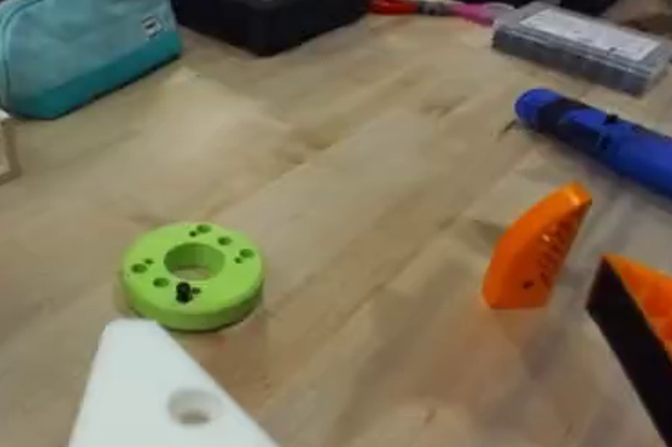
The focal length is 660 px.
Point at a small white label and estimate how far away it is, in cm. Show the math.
Location: (583, 31)
Edge pixels: (533, 15), (651, 52)
Span in the image = sqrt((651 - 533)^2 + (52 - 15)^2) = 124 px
True span ≈ 14.8 cm
Depth = focal length * true span / span in the image = 660 * 14.8 / 124 = 78.8 cm
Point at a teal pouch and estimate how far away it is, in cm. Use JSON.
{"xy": [71, 39], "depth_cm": 59.4}
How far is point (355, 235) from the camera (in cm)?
49.2
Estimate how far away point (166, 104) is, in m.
0.63
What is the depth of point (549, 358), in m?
0.41
